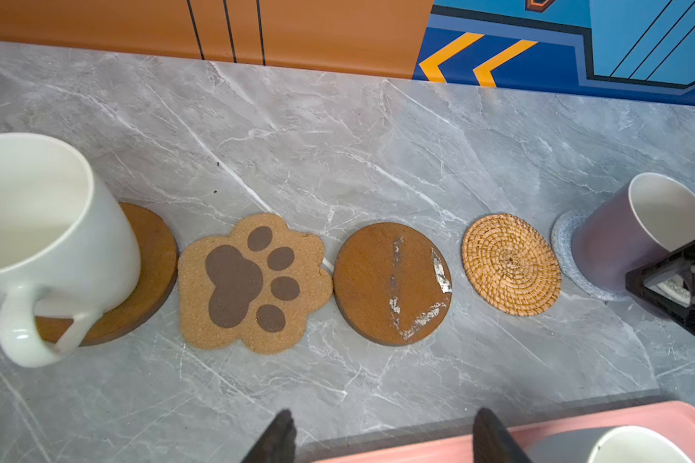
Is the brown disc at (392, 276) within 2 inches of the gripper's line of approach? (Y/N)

N

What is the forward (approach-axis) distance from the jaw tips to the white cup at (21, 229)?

5.3 inches

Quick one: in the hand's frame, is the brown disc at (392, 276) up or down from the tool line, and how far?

3.2 inches down

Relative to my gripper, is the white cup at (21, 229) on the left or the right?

left

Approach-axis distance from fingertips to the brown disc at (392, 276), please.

7.8 inches

